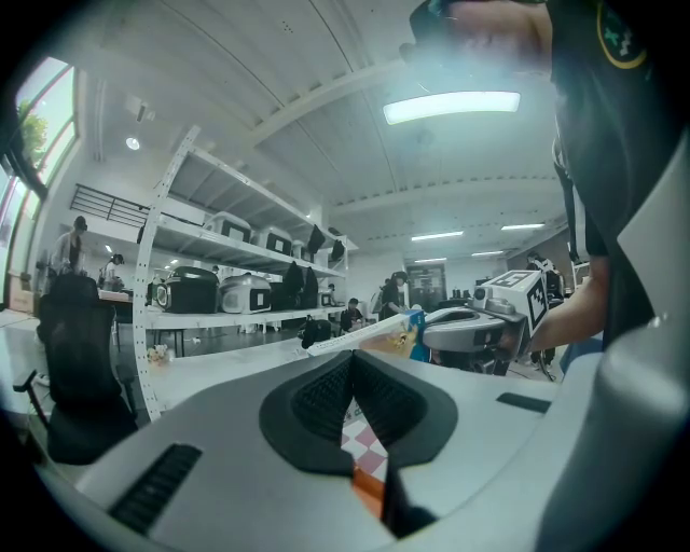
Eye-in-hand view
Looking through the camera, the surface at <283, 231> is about 1.24 metres away.
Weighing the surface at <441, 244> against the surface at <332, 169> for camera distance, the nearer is the surface at <332, 169>.
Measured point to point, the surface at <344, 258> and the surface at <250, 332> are 2.92 metres apart.
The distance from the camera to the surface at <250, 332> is 3.32 metres.
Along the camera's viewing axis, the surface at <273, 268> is 1.49 metres out.
